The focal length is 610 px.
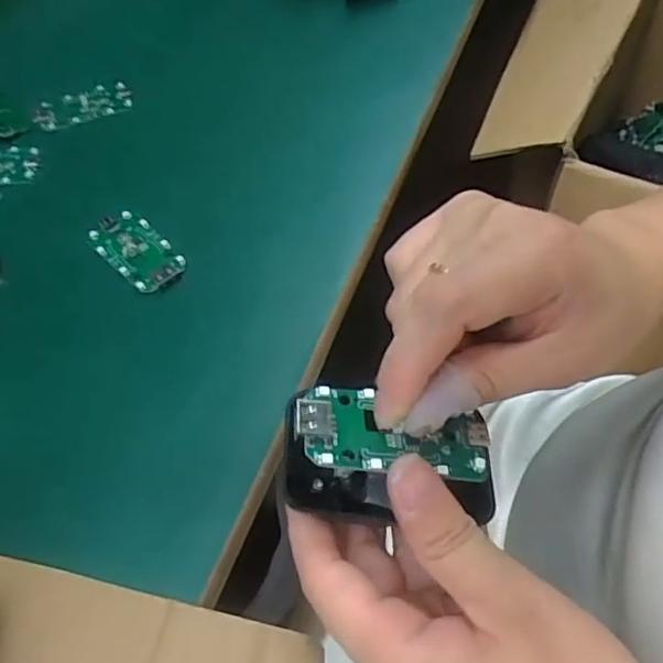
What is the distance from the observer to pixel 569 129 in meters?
0.498

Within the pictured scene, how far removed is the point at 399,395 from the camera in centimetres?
19.0

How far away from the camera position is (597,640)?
0.159 m

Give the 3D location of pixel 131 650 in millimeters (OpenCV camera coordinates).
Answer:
(-72, 115, 222)

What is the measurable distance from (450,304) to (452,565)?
74mm

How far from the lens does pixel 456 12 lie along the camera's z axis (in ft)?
1.540

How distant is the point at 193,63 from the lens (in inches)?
17.94

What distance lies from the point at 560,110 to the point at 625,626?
0.427 metres

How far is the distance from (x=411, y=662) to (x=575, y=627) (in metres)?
0.044

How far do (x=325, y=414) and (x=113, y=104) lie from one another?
12.17 inches

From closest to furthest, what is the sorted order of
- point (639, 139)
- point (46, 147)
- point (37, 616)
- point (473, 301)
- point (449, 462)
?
point (473, 301), point (449, 462), point (37, 616), point (46, 147), point (639, 139)

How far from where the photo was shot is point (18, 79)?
42.5 centimetres

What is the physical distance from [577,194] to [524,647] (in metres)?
0.410

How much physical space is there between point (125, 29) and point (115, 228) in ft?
0.643

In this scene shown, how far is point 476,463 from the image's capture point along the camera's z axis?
19.9 centimetres

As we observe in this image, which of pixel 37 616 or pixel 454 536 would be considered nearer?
pixel 454 536

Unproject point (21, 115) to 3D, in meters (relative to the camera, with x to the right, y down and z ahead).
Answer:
(-0.202, -0.141, 0.400)

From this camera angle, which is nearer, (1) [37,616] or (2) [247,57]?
(1) [37,616]

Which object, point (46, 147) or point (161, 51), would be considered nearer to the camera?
point (46, 147)

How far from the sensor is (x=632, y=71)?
763 millimetres

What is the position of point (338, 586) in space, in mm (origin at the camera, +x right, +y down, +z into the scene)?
(2, 76, 182)

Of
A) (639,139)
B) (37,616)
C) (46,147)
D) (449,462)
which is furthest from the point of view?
(639,139)

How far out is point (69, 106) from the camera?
407 millimetres
